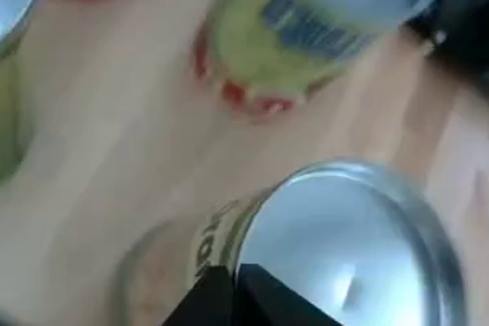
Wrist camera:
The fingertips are 220 millimetres off the table.
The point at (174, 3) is 0 millimetres above the table.
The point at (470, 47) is 19 millimetres above the table.
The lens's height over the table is 324 millimetres.
